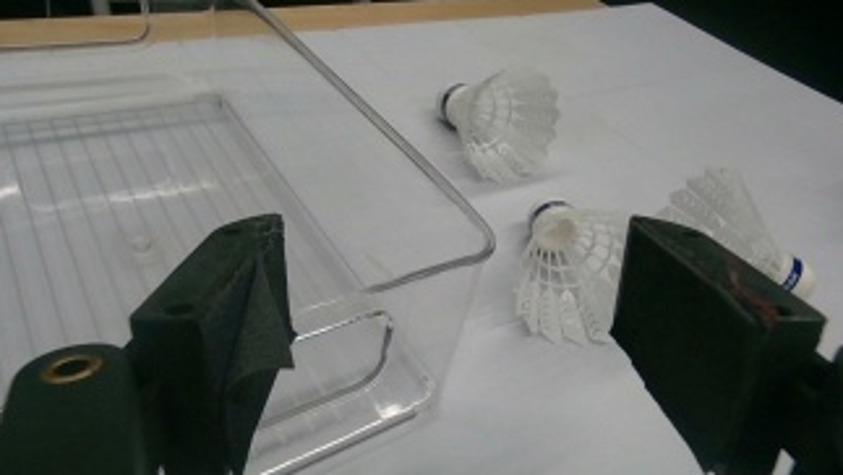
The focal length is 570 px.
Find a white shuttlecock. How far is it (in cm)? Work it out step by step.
Position in the image: (499, 113)
Edge pixels: (490, 77), (518, 175)
Size in the image = sqrt((518 - 490)^2 + (175 - 77)^2) = 102 px
Actual size ≈ 6.0 cm
Distance = focal length * actual size / size in the image = 570 * 6.0 / 102 = 33.5 cm
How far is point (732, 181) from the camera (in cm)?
26.7
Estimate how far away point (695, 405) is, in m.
0.09
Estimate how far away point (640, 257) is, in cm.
10.1
